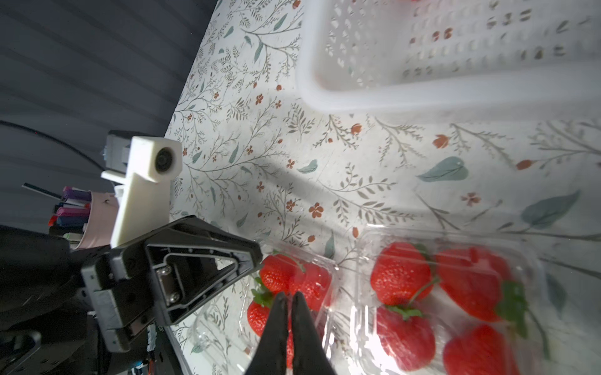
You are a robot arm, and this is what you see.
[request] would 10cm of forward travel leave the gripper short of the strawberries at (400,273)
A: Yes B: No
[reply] B: No
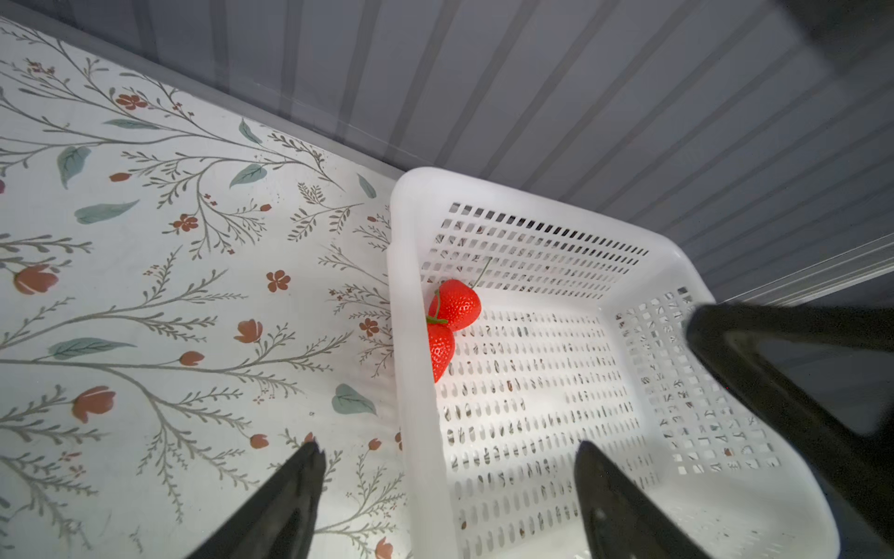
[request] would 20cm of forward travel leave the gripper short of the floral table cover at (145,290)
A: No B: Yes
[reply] A: No
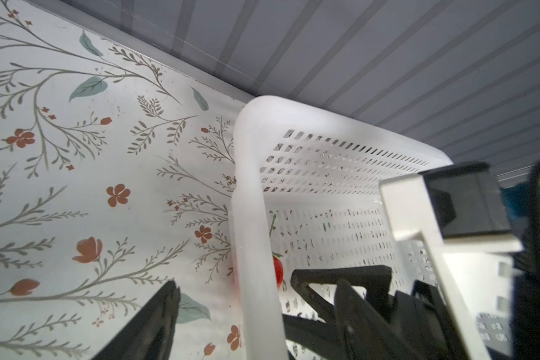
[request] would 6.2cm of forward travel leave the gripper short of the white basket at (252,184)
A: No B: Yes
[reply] A: No
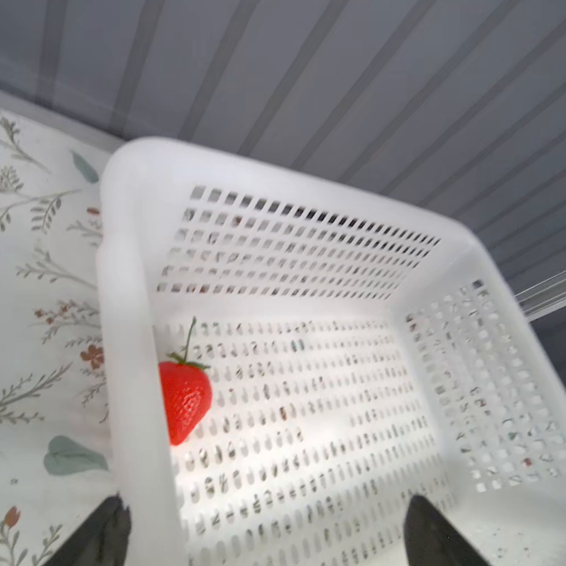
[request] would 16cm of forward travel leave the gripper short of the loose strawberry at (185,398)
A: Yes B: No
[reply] B: No
